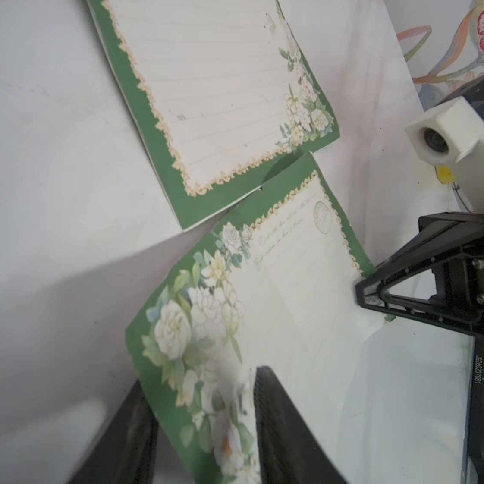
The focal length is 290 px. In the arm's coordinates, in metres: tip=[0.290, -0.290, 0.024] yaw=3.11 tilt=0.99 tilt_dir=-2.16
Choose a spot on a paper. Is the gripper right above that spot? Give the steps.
Paper: at (292, 290)
Where the gripper would land: (200, 382)
Offset right in the picture ≈ 0.069 m
Offset up in the picture ≈ 0.033 m
Picture right, in the arm's axes = (cos(yaw), sin(yaw)) = (cos(3.11), sin(3.11)) = (-1.000, 0.032)
Picture up, in the arm's axes = (-sin(yaw), cos(yaw)) = (-0.032, -1.000)
Move = offset right · picture right + offset up · picture up = 0.069 · (-1.000, 0.032) + 0.033 · (-0.032, -1.000) = (-0.070, -0.031) m
Goal = tip + move = (0.290, -0.290) + (-0.070, -0.031) = (0.220, -0.321) m
Length of the move = √((-0.070)² + (-0.031)²) = 0.077 m
Lined up (within 0.02 m)? 0.077 ≥ 0.02, so no
